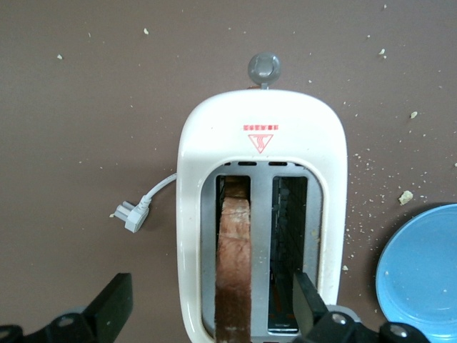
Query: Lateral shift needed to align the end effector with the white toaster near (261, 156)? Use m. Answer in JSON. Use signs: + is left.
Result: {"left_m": -0.032}
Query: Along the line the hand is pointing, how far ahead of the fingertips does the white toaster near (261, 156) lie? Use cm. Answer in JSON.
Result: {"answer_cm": 3.8}
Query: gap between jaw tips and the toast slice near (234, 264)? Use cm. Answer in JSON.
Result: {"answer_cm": 3.0}
